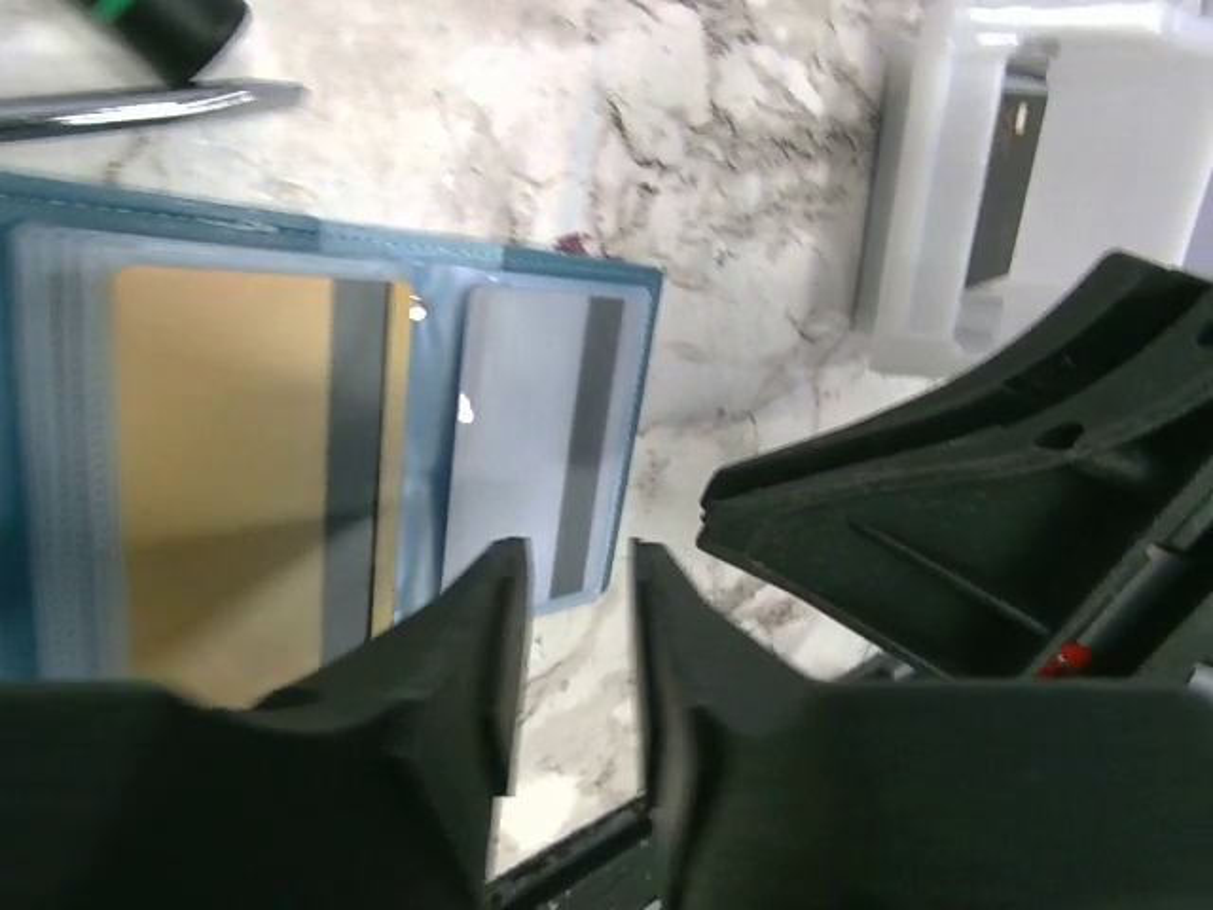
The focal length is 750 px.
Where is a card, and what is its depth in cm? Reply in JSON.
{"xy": [262, 383], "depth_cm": 13.1}
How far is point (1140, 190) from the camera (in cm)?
33.8
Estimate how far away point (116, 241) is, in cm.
11.6
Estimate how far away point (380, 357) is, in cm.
14.8
